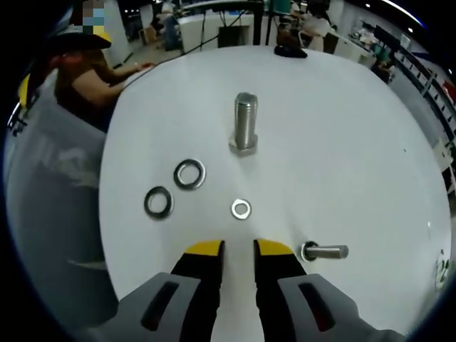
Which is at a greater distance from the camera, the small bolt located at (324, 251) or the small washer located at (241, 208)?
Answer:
small washer
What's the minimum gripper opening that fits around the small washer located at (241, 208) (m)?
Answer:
0.020
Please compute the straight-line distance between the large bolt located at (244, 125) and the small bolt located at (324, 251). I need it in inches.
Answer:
4.9
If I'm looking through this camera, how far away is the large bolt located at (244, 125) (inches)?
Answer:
5.1
